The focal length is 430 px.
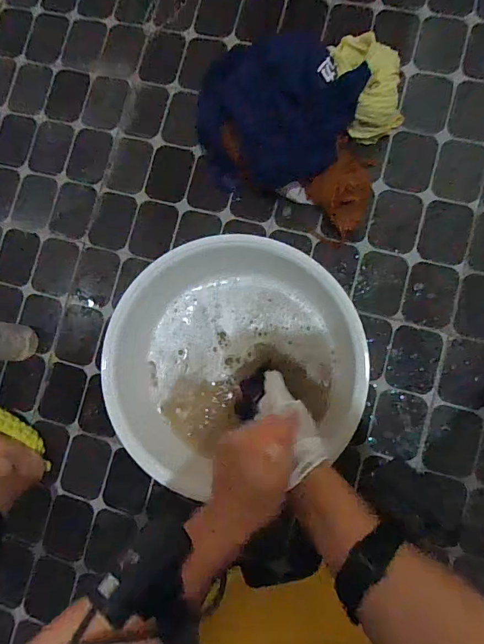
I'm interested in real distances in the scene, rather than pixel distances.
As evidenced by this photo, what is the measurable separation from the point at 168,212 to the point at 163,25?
0.33 meters

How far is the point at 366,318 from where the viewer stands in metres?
0.64

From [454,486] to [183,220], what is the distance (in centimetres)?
56.5

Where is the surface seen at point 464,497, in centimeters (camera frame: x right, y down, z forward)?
(31.0, 24.5, 59.4)

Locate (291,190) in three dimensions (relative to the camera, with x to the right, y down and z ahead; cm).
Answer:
(7.6, -20.4, 65.9)

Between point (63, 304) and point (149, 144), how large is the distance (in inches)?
11.84

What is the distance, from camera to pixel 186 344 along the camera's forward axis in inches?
24.89

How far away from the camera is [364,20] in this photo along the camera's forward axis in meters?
0.69

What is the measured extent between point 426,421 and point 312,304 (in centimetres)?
23.5

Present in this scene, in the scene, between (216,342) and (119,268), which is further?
(119,268)

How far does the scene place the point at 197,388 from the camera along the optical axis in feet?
2.02

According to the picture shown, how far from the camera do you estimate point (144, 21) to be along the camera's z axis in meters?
0.73

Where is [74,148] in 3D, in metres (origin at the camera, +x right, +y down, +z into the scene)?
(-0.286, -0.296, 0.727)

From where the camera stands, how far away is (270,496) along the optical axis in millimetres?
349

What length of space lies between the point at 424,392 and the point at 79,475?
1.773ft

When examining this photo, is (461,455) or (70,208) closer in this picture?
(461,455)

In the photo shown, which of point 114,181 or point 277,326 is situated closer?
point 277,326

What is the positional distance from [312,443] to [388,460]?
10.15 inches

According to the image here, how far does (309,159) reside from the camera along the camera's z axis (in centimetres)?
64.6

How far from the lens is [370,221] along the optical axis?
651mm

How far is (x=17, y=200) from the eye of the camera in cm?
72.9
